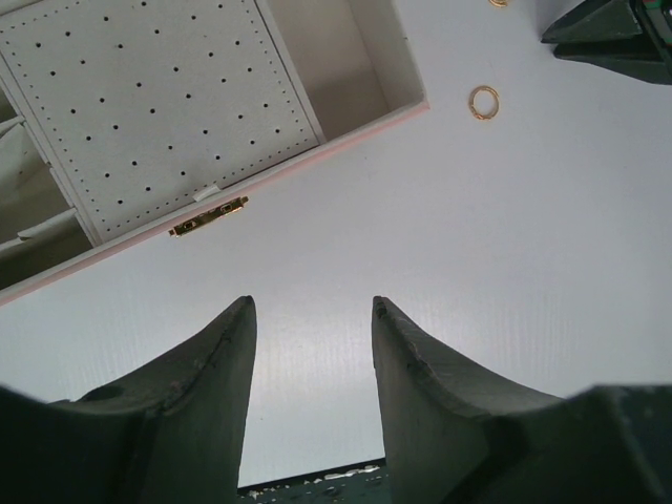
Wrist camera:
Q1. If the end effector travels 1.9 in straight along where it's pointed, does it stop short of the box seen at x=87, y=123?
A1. yes

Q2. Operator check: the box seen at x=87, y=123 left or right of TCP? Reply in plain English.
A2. Looks like left.

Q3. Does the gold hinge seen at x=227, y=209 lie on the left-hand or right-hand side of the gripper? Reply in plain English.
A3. For the gold hinge seen at x=227, y=209, it's left.

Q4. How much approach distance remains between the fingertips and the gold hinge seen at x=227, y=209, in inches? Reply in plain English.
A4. Approximately 2.6 in.

